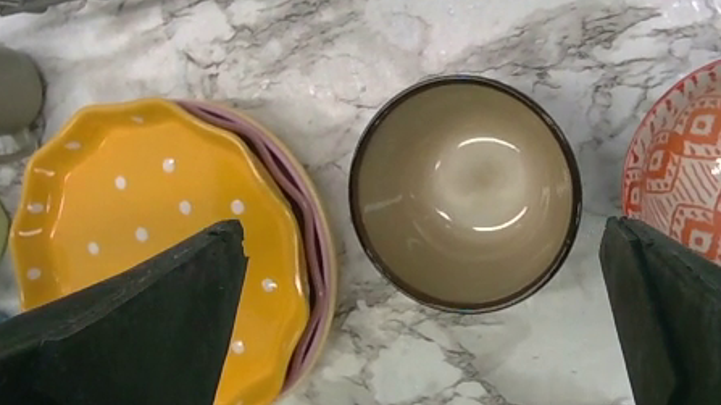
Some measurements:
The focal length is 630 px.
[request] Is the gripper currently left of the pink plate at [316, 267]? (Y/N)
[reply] N
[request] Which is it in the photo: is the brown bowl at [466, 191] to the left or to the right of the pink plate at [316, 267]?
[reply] right
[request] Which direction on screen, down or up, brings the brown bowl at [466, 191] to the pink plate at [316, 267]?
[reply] down
